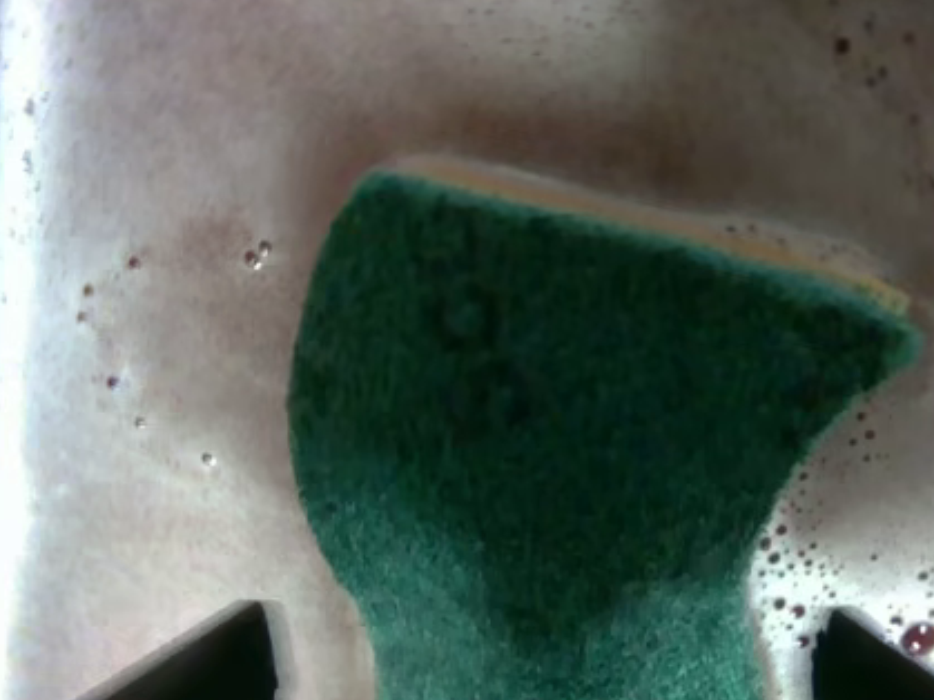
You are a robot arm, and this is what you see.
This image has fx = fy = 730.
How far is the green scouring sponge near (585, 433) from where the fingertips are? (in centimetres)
About 3.1 cm from the green scouring sponge near (585, 433).
